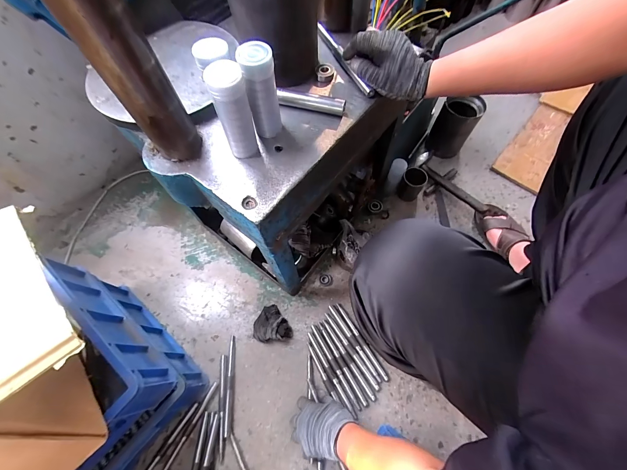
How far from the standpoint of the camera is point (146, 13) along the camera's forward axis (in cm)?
63.2

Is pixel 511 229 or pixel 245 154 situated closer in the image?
pixel 245 154

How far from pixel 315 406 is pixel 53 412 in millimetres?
448

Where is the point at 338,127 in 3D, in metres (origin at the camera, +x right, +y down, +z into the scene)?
(0.039, -0.170, 0.431)

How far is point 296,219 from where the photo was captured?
1.511 ft

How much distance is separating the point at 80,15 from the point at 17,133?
722 millimetres

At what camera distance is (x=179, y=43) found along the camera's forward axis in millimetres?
506

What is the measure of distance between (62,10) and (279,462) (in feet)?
2.681

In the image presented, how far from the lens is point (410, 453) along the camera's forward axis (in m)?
0.355

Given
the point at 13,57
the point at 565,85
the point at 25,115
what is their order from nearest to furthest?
the point at 565,85, the point at 13,57, the point at 25,115

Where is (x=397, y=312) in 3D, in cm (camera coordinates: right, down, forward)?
(8.8, 8.1, 28.5)

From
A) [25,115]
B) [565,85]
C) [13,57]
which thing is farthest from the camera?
[25,115]

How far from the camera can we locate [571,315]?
9.01 inches

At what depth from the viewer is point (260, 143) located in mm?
423

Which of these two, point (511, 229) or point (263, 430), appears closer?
point (263, 430)

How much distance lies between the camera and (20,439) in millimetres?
280

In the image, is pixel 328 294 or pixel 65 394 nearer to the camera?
pixel 65 394

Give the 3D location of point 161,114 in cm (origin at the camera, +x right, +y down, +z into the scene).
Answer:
(-19.3, -15.3, 34.8)

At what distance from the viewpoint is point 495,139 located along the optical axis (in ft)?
3.253

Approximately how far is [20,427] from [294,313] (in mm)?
530

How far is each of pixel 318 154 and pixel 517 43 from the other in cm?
28.9

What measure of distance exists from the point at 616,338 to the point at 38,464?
22.56 inches

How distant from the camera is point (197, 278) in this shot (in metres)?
0.805
